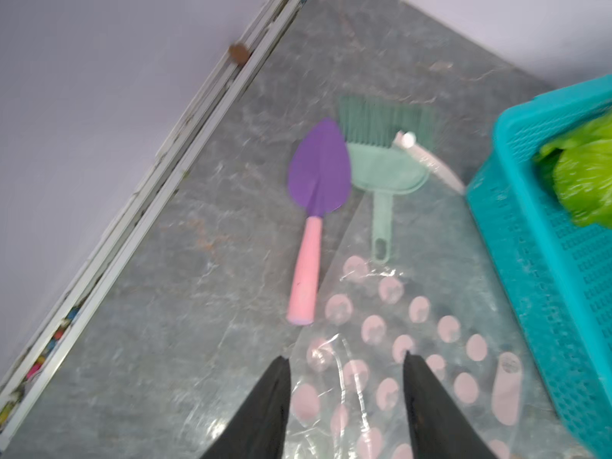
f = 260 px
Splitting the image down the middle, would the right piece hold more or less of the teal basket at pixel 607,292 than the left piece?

more

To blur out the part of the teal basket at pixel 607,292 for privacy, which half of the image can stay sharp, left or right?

left

